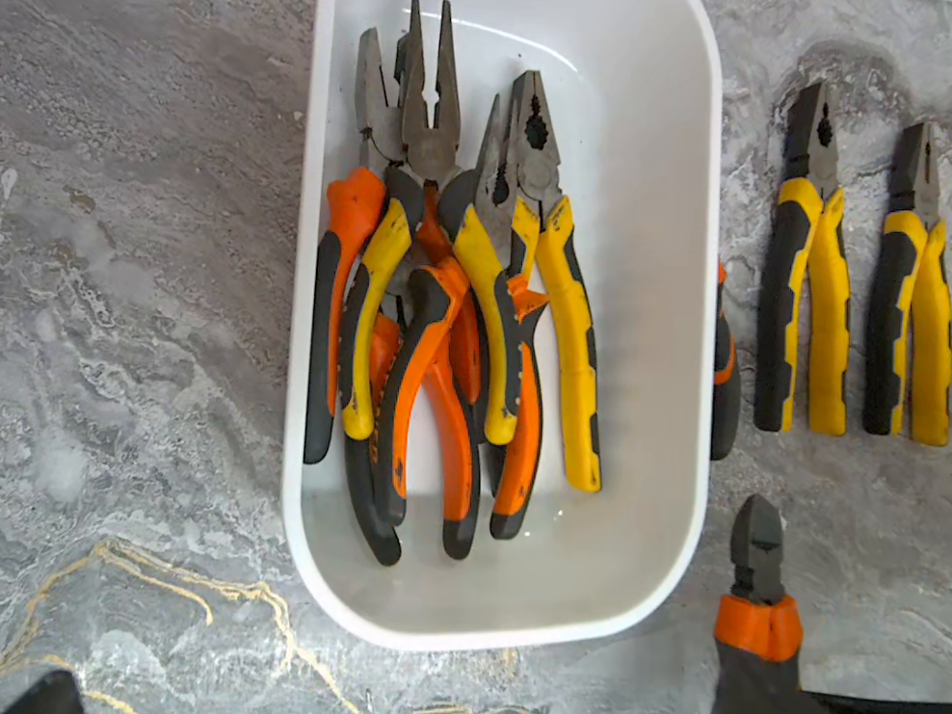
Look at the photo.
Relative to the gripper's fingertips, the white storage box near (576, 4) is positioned 73 mm right, 76 mm up and 237 mm forward.
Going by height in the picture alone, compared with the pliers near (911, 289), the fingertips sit lower.
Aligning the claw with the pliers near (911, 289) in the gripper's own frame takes 283 mm right and 60 mm down.
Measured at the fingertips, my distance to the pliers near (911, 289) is 394 mm.
